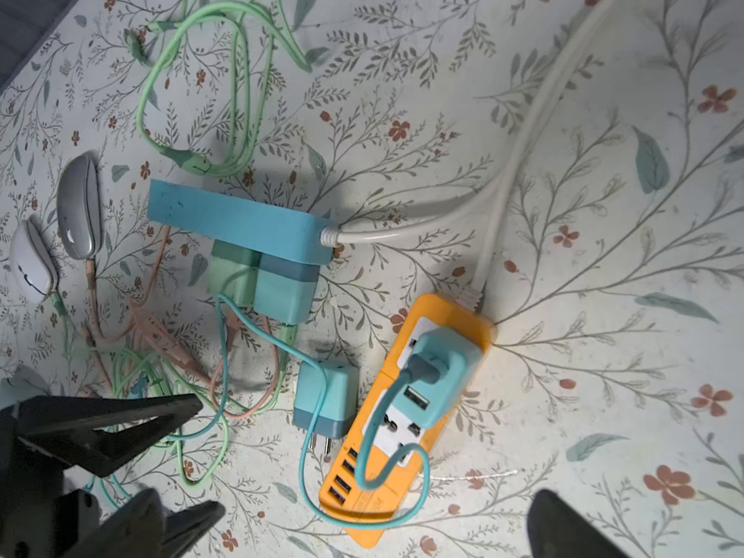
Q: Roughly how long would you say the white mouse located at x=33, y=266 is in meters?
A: My estimate is 0.101 m.
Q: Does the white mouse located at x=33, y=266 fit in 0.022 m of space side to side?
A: nope
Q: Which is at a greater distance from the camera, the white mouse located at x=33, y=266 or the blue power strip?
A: the white mouse
